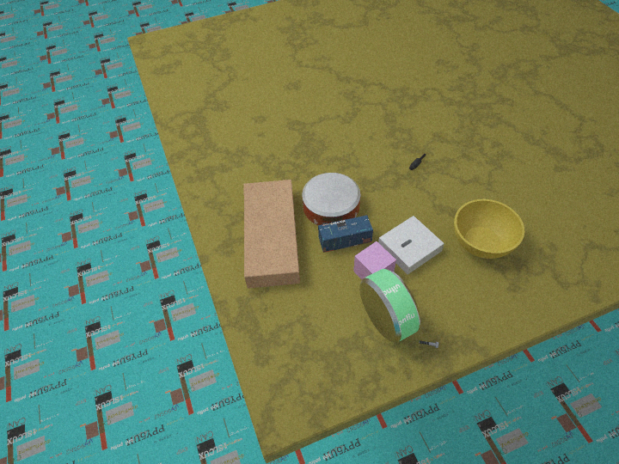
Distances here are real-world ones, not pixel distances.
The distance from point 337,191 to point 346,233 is 73 millimeters.
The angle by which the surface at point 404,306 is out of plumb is 56 deg.
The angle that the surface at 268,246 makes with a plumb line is 90 deg.
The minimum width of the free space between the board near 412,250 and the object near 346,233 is 10 millimeters.
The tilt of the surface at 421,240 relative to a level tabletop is 0 deg.
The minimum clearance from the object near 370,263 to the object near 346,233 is 25 millimeters.
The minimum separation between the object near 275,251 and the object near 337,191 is 14 millimeters.
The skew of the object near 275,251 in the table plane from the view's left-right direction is 85 deg.
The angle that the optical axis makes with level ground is 53 deg.
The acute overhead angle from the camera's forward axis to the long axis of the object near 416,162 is 44 deg.
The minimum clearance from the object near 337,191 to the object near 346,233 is 7 millimeters.
